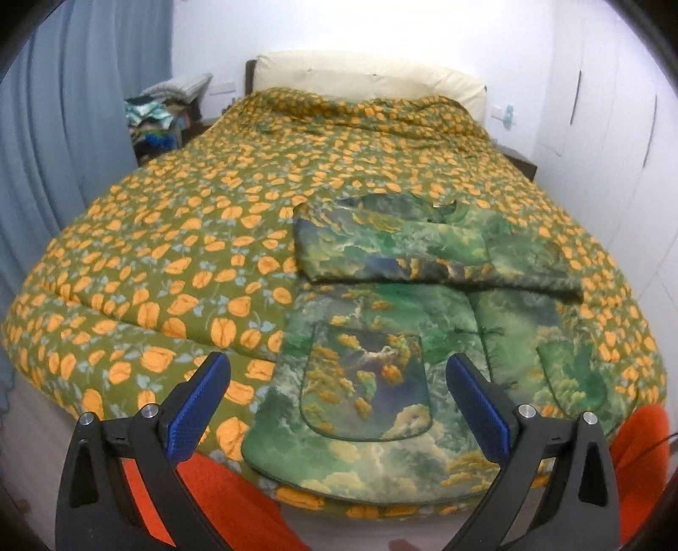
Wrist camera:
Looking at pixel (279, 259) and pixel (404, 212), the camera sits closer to pixel (279, 259).
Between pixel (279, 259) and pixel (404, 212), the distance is 26.8 centimetres.
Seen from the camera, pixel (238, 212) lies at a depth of 53.1 centimetres.
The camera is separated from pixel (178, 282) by 37.3 centimetres.
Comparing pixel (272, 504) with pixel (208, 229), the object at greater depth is pixel (208, 229).
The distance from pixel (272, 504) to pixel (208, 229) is 47.7 centimetres.
